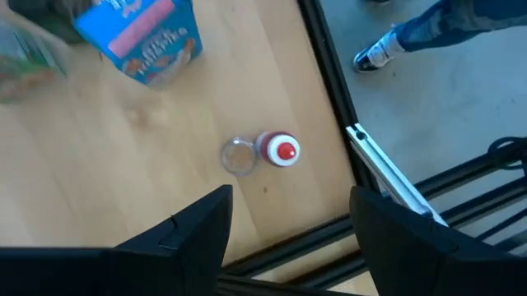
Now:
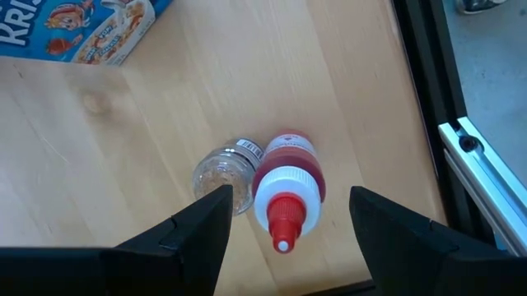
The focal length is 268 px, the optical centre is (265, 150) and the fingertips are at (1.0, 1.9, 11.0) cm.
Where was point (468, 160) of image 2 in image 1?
[361, 144]
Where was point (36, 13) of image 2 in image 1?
[156, 59]
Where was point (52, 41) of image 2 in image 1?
[151, 73]
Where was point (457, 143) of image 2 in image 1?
[355, 136]
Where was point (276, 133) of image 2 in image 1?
[259, 132]
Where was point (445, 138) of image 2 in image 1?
[349, 134]
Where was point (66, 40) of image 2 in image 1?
[155, 74]
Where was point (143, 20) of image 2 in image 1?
[183, 65]
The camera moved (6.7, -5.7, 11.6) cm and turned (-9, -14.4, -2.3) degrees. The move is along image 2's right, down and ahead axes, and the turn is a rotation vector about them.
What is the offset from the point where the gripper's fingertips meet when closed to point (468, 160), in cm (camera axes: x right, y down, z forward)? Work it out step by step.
Match in image 1: (361, 144)
Lens distortion: small
Without the rotation = (361, 144) rotated by (9, 14.4, 2.3) degrees = (450, 103)
Parallax in y = 103 - 160 = -57 px
Pixels from centre = 103 - 150 = -47 px
Depth = (focal length * move down - pixels from centre * move ahead) / parallax = (268 * (-5.7) - (-47) * 11.6) / (-57) = (-1527.6 - (-545.2)) / (-57) = -982.4 / (-57) = 17.2 cm
Right of the camera: about 13.2 cm
Down from the camera: about 0.7 cm
From the fingertips = (right, down, depth) - fingertips = (13.2, 0.7, 17.2) - (1.0, 1.9, 11.0) = (12.2, -1.2, 6.2) cm
Between the fingers? no
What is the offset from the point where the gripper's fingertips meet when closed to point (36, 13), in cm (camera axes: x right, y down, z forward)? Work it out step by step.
Match in image 1: (156, 59)
Lens distortion: small
Without the rotation = (156, 59) rotated by (9, 14.4, 2.3) degrees = (229, 14)
Parallax in x = 229 - 36 = 193 px
Pixels from centre = 229 - 265 = -36 px
Depth = (focal length * move right - pixels from centre * move ahead) / parallax = (268 * 6.7 - (-36) * 11.6) / 193 = (1795.6 - (-417.6)) / 193 = 2213.2 / 193 = 11.5 cm
Right of the camera: about -10.0 cm
Down from the camera: about -6.0 cm
From the fingertips = (right, down, depth) - fingertips = (-10.0, -6.0, 11.5) - (1.0, 1.9, 11.0) = (-11.0, -7.9, 0.5) cm
Between the fingers? no
